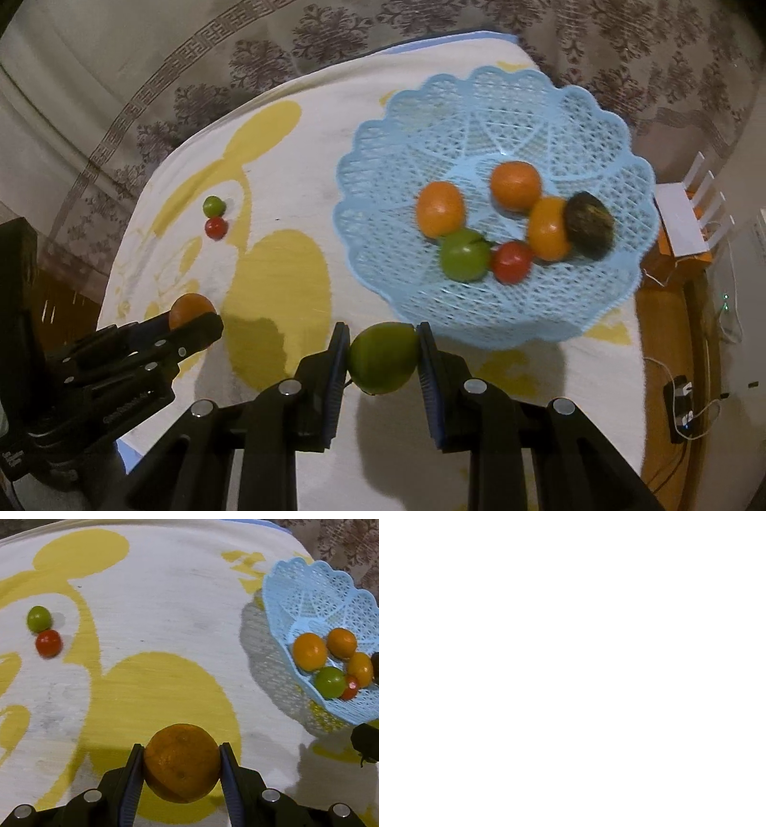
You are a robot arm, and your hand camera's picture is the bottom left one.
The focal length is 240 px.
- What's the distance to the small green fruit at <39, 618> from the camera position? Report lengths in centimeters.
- 21.4 centimeters
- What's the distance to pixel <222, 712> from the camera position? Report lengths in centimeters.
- 21.2 centimeters
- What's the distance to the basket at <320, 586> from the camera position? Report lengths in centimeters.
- 27.1 centimeters
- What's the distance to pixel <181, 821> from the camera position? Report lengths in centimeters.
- 16.7 centimeters
